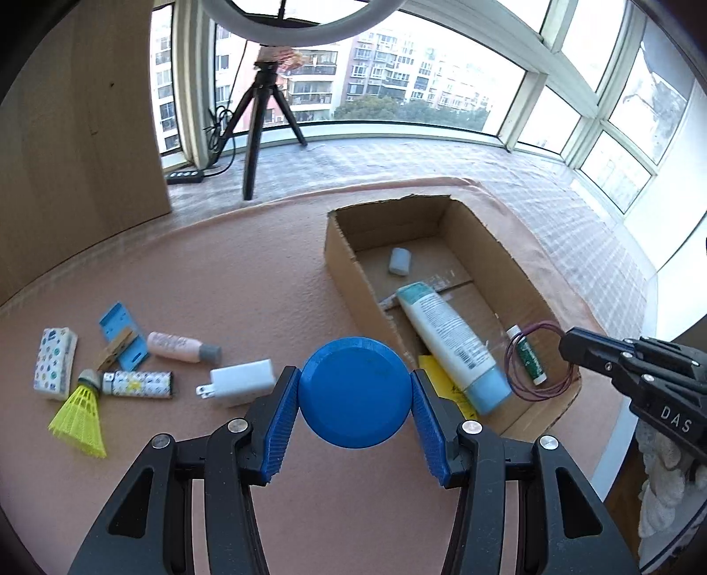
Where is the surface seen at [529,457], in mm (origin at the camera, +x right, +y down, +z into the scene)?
(55, 49, 63)

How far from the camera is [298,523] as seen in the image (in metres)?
0.151

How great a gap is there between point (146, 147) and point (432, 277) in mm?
389

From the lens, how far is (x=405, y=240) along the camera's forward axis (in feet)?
1.052

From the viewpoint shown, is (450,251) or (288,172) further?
(288,172)

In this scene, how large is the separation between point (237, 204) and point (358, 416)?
1.060 ft

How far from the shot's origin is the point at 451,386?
21.9cm

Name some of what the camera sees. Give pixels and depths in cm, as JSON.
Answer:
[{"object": "white charger", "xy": [238, 382], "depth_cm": 17.2}, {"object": "cardboard box", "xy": [340, 247], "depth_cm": 23.0}, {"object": "green lip balm", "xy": [528, 354], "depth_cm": 24.2}, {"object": "round blue lid", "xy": [353, 389], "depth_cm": 10.6}]

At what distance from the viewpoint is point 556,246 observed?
427 mm

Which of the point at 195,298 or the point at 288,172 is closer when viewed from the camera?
the point at 195,298

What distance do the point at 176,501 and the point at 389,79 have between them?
2.245 feet

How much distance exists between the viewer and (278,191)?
1.151 ft

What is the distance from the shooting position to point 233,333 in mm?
227

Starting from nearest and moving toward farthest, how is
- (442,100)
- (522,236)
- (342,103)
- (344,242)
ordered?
(344,242) < (522,236) < (342,103) < (442,100)

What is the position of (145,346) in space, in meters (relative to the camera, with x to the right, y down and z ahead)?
(-0.196, 0.042, 0.195)

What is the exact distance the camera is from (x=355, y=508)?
0.540 feet

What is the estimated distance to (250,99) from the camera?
11.13 inches

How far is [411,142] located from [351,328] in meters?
0.503
